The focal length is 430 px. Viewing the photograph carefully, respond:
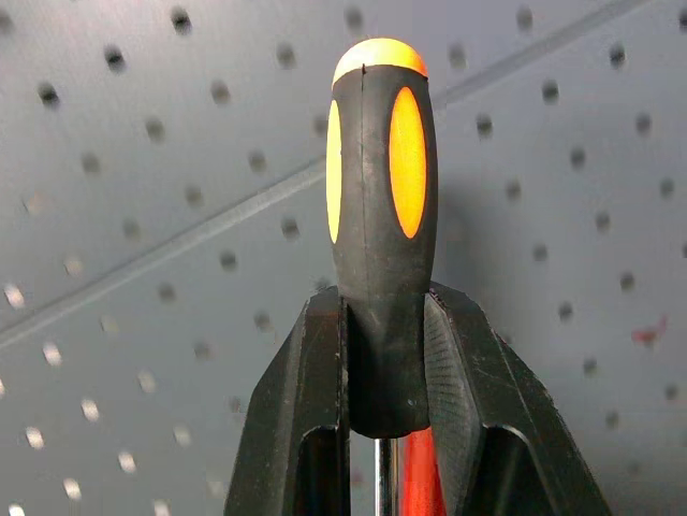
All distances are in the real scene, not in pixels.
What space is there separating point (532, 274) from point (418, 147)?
3.81 inches

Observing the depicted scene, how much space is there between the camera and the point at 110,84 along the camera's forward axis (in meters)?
0.141

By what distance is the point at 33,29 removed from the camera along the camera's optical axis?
0.441 feet

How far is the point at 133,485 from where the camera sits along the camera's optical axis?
0.166 metres

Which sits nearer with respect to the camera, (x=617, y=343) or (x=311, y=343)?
(x=311, y=343)

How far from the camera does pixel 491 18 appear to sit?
142 mm

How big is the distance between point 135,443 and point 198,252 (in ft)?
0.263

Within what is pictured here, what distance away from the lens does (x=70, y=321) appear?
0.155m

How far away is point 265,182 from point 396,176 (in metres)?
0.080

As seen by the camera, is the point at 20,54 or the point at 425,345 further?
the point at 20,54

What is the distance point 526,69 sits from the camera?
14.6 cm

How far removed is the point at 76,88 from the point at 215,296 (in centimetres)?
8.4

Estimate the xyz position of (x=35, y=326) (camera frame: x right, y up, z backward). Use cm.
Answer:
(-11.3, -2.5, -15.4)

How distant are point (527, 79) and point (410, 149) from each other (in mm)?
93

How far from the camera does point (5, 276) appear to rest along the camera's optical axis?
15.1 centimetres

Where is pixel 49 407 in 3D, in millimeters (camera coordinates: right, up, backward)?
(-112, -56, -159)

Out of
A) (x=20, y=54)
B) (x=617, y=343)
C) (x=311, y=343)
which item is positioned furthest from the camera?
(x=617, y=343)

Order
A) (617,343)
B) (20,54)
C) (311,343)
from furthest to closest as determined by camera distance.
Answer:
1. (617,343)
2. (20,54)
3. (311,343)

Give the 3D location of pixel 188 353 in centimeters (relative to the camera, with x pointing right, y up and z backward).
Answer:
(-5.8, -3.5, -15.9)

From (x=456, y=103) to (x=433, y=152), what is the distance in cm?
7.1

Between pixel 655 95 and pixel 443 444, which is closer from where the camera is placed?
pixel 443 444

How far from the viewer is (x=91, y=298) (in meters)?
0.154

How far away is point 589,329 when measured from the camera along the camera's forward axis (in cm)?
16.3
